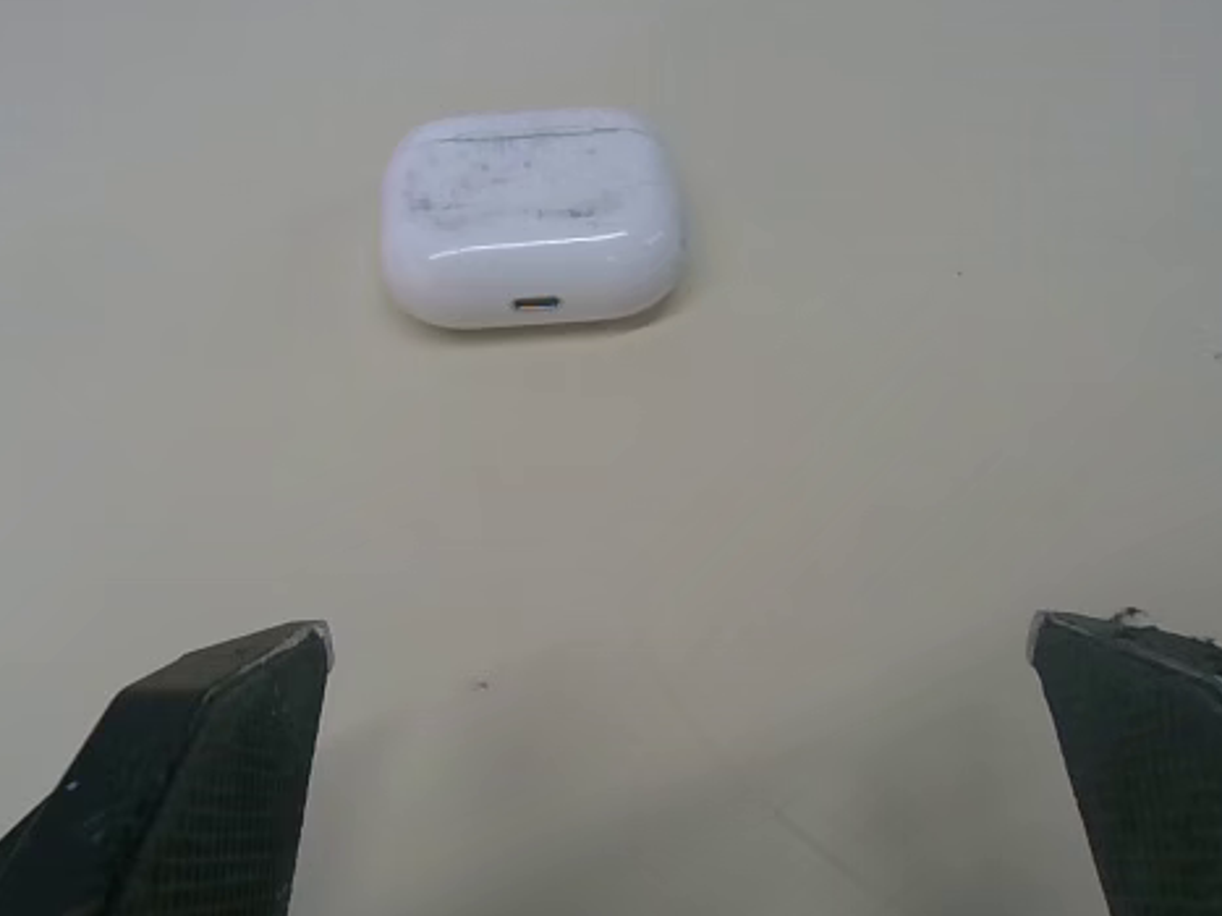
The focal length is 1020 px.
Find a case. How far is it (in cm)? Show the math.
Position in the image: (535, 215)
Edge pixels: (381, 229), (679, 209)
Size in pixels = √((679 - 381)² + (229 - 209)²) = 299 px
Actual size ≈ 4.8 cm
Depth = focal length · actual size / size in pixels = 1020 · 4.8 / 299 = 16.4 cm
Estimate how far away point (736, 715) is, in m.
0.131
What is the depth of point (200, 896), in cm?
6.9
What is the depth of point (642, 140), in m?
0.173
